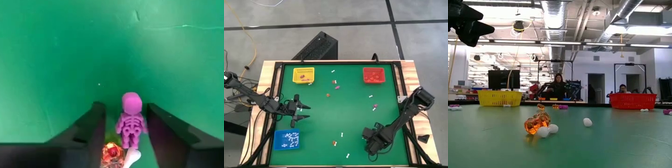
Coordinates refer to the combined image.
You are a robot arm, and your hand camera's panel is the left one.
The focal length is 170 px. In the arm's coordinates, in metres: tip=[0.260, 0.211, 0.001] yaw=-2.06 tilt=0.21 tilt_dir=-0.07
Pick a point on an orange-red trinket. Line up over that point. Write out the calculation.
Orange-red trinket: pixel (112, 153)
Going straight down, the gripper lands at: (127, 109)
Offset right in the image ≈ -0.010 m
Offset up in the image ≈ -0.027 m
Image right, in the arm's axes = (cos(yaw), sin(yaw)) = (cos(-2.06), sin(-2.06)) = (-0.470, -0.883)
Image up, in the arm's axes = (-sin(yaw), cos(yaw)) = (0.883, -0.470)
Move = offset right × image right + offset up × image up = -0.010 × (-0.470, -0.883) + (-0.027) × (0.883, -0.470) = (-0.019, 0.022) m
Target = tip + move = (0.260, 0.211) + (-0.019, 0.022) = (0.241, 0.233) m
Length of the move = √((-0.019)² + 0.022²) = 0.029 m
Lined up to begin with (within 0.02 m)? 0.029 ≥ 0.02, so no
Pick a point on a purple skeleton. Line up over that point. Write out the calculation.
Purple skeleton: pixel (130, 121)
Going straight down, the gripper lands at: (127, 109)
Offset right in the image ≈ 0.001 m
Offset up in the image ≈ -0.003 m
Image right, in the arm's axes = (cos(yaw), sin(yaw)) = (cos(-2.06), sin(-2.06)) = (-0.470, -0.883)
Image up, in the arm's axes = (-sin(yaw), cos(yaw)) = (0.883, -0.470)
Move = offset right × image right + offset up × image up = 0.001 × (-0.470, -0.883) + (-0.003) × (0.883, -0.470) = (-0.003, 0.001) m
Target = tip + move = (0.260, 0.211) + (-0.003, 0.001) = (0.257, 0.212) m
Length of the move = √((-0.003)² + 0.001²) = 0.003 m
Lined up to begin with (within 0.02 m)? 0.003 < 0.02, so yes
